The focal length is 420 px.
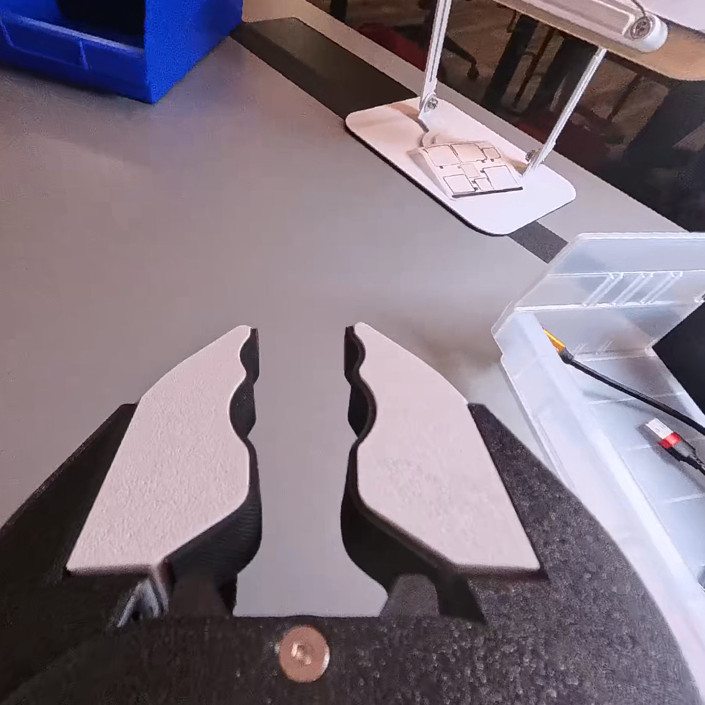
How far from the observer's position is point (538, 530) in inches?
2.80

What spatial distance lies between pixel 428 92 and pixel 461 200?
15.5cm

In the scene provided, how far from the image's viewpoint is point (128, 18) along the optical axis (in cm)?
47.4

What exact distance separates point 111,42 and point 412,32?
8.538 feet

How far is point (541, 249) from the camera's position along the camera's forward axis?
414 mm

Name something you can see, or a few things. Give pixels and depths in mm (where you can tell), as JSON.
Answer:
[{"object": "red-collared plug", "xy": [666, 438], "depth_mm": 301}, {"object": "clear plastic box", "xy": [563, 278]}, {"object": "bare grey table", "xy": [127, 263], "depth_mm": 290}]

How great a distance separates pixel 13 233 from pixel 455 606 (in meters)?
0.360

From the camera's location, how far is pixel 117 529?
0.207 feet

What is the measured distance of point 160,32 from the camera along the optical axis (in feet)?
1.225

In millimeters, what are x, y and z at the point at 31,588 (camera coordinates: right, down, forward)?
(-46, 33, 54)

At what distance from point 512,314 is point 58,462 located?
27.4cm

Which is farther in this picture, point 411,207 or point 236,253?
point 411,207

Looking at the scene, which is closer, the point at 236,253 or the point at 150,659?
the point at 150,659

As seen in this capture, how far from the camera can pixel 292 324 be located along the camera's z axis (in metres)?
0.293

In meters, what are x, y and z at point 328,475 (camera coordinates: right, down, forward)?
(-0.016, 0.070, 0.238)

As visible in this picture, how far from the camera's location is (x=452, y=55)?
274.5cm

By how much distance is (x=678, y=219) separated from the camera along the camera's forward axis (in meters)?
1.942
